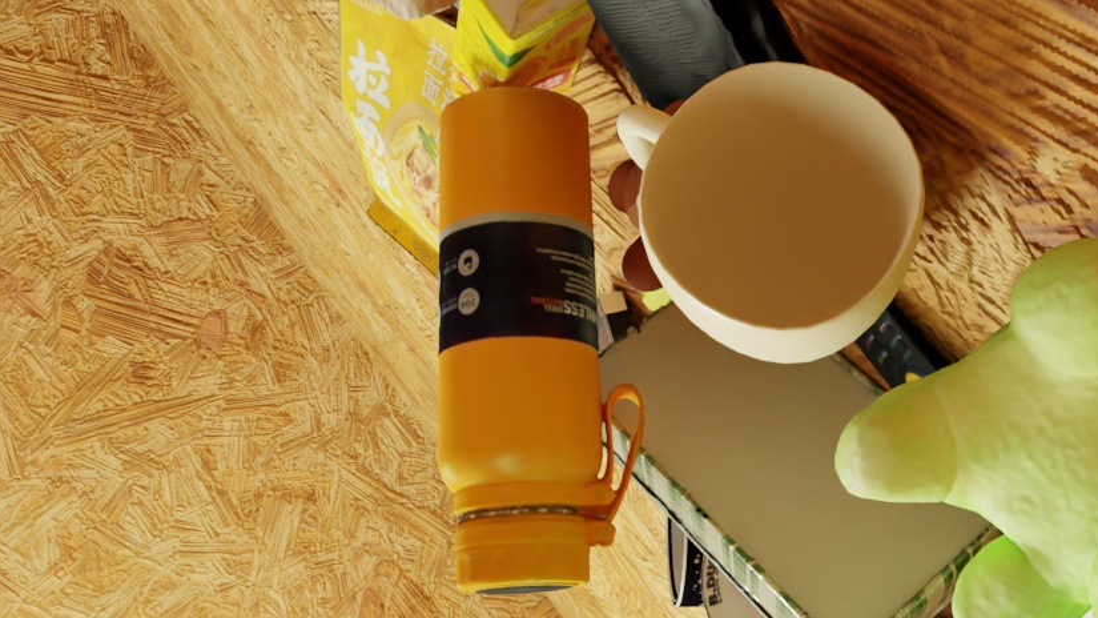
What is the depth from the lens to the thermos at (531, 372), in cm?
57.8
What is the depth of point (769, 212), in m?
0.410
